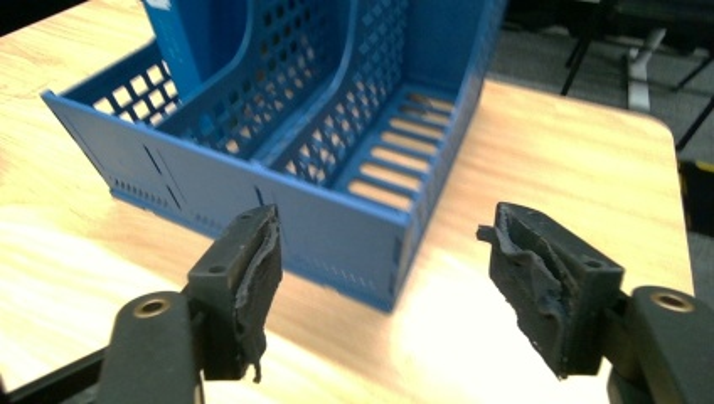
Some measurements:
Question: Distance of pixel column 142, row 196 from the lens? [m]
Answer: 0.275

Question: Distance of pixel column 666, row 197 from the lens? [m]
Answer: 0.302

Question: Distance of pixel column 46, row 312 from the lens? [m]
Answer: 0.234

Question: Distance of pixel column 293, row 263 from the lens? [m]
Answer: 0.245

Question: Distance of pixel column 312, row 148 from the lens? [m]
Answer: 0.264

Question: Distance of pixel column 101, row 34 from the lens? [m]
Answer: 0.485

